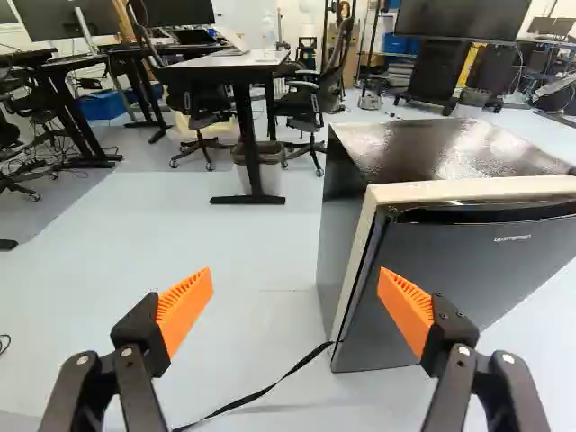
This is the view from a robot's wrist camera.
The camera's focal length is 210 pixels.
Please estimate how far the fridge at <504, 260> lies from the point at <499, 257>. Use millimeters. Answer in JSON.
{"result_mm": 19}
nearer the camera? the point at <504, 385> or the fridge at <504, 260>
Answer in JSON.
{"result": "point at <504, 385>"}
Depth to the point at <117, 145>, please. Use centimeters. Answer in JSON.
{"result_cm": 267.2}
